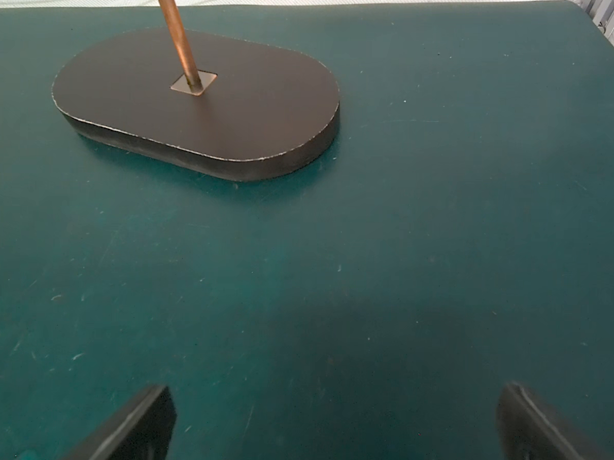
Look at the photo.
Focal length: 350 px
please estimate depth for the spot at pixel x=340, y=104
I need it in mm.
278 millimetres
How far is the spot at pixel x=436, y=227 away from the spot at pixel x=219, y=17, in mm?
318 millimetres
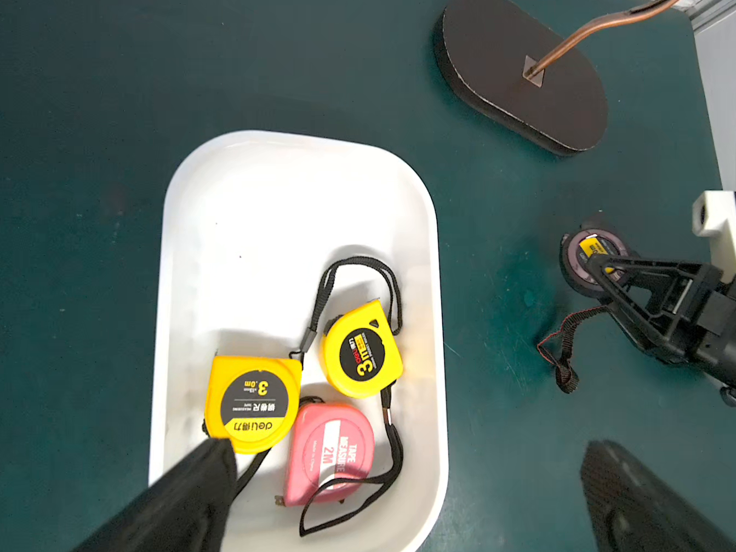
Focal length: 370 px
please estimate depth for the spot at pixel x=11, y=345
I need it in mm.
238 millimetres
How far is the spot at pixel x=534, y=364 away from the spot at pixel x=108, y=153, in mm?
366 millimetres
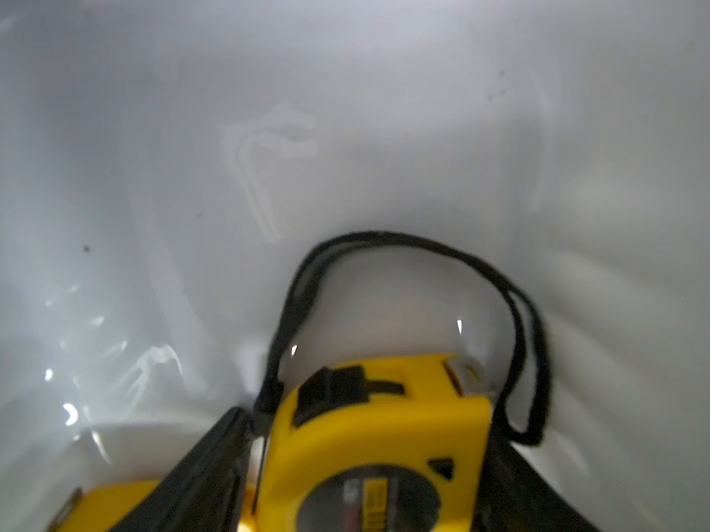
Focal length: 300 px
please estimate depth for the spot at pixel x=469, y=348
I need it in mm.
89 millimetres
How far is the spot at pixel x=237, y=135 away from the spot at pixel x=144, y=369, in mm?
73 millimetres
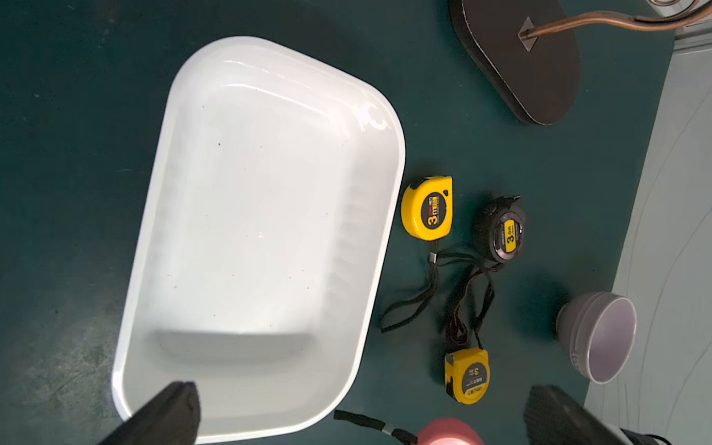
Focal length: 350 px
please estimate depth for the spot at pixel x=393, y=200
I need it in mm.
270 millimetres
How far is the spot at pixel x=393, y=200 away from the spot at pixel x=668, y=322, in mm?
545 millimetres
